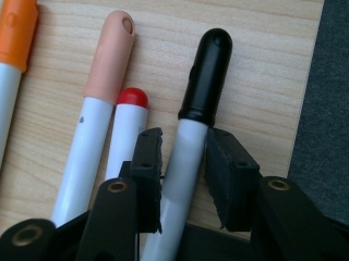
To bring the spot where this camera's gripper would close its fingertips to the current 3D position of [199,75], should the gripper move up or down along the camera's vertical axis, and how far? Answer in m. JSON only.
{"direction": "up", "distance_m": 0.027}

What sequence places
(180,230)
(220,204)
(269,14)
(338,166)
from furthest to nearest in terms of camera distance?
1. (338,166)
2. (269,14)
3. (180,230)
4. (220,204)

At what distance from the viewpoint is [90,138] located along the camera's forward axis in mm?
109

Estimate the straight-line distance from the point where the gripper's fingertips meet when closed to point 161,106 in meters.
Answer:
0.02

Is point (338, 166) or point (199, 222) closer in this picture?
point (199, 222)

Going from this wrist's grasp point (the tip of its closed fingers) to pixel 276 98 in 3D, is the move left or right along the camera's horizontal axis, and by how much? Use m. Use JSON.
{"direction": "right", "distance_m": 0.047}

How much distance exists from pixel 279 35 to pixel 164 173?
0.09 m

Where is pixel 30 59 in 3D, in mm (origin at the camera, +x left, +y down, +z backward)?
(82, -41, -130)

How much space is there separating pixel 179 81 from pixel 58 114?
2.65 inches

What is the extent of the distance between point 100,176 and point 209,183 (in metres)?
0.06

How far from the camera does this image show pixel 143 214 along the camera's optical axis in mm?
72

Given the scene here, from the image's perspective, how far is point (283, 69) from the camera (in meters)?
0.12

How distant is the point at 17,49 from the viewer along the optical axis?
11.9cm

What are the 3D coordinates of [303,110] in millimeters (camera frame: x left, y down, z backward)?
(-401, -63, -755)

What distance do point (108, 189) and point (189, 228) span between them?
5.9cm

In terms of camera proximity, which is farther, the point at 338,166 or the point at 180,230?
the point at 338,166

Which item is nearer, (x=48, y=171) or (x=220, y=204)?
(x=220, y=204)

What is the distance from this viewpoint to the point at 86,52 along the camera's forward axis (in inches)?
5.09

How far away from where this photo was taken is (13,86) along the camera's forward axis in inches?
4.66

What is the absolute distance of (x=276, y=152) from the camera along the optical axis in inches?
4.60

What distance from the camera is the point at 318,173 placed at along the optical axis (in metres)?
0.73

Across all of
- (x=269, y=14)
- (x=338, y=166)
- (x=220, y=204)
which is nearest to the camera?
(x=220, y=204)

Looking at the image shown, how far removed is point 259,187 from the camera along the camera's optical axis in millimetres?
67

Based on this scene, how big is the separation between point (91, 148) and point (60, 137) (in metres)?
0.03

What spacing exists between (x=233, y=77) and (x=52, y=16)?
10.9cm

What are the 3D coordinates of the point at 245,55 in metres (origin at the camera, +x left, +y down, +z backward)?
(-0.037, -0.039, -0.125)

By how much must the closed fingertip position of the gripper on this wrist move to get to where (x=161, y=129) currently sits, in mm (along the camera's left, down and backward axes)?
(10, -7, -9)
